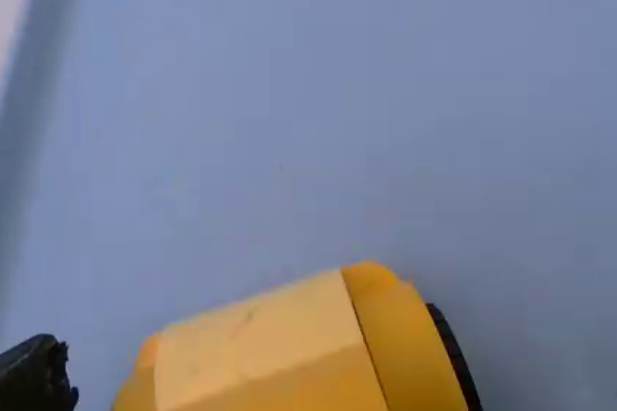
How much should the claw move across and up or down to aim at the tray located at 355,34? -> Right: 0.3 cm / up: 3.4 cm
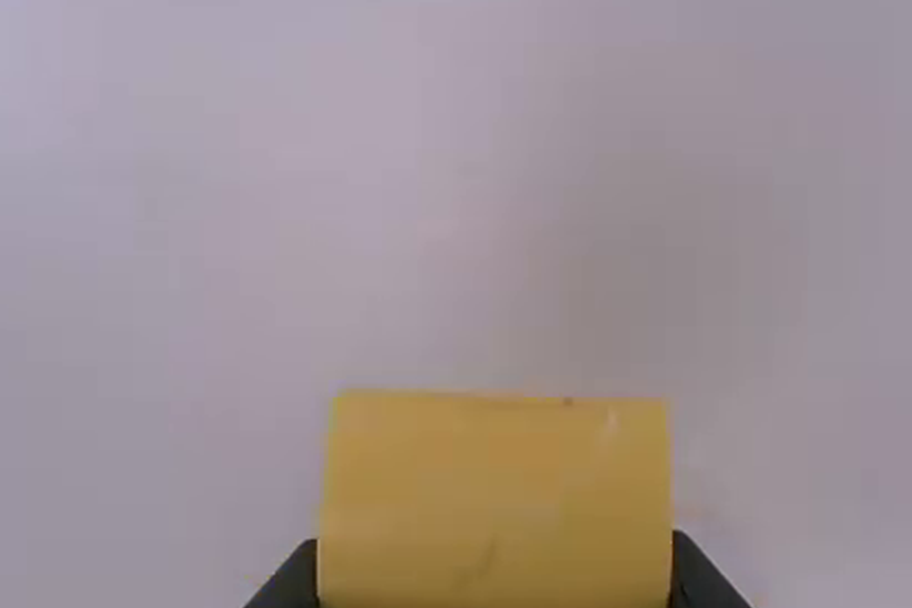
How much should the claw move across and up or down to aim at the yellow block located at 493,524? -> Left: 0.0 cm / up: 1.8 cm
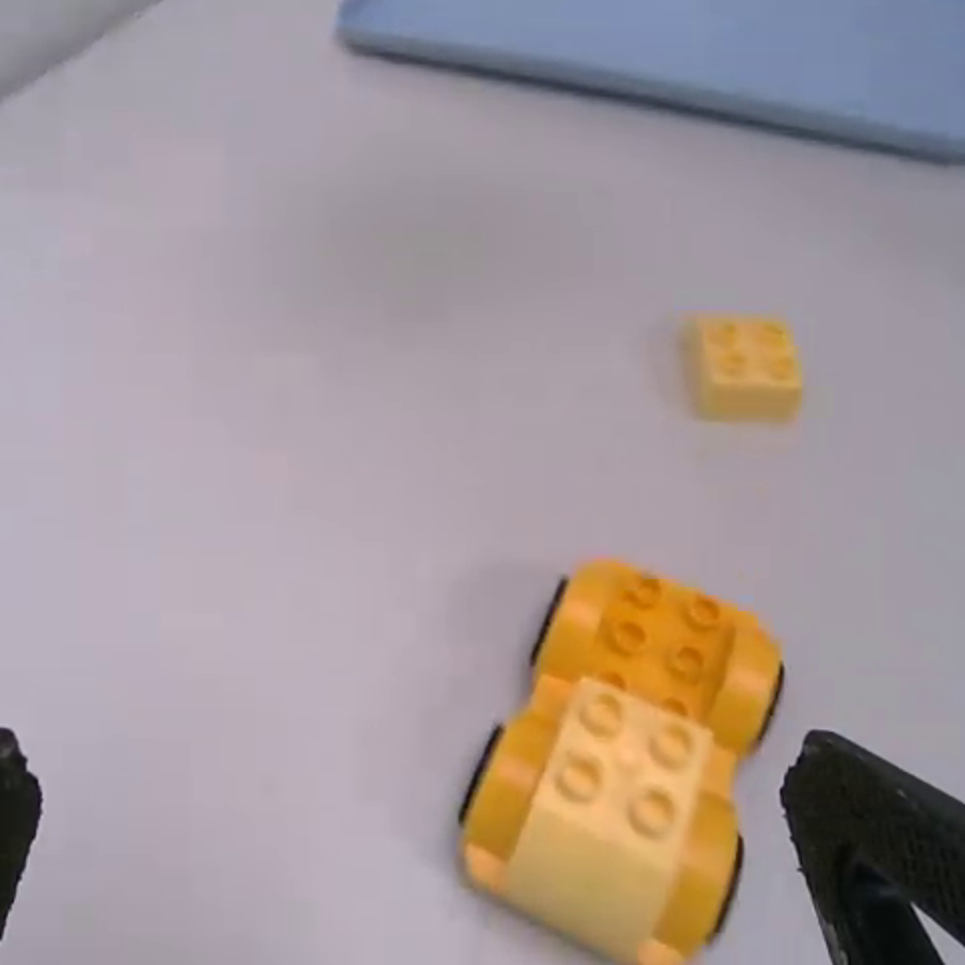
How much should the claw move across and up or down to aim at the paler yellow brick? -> Right: 4.2 cm / down: 6.1 cm
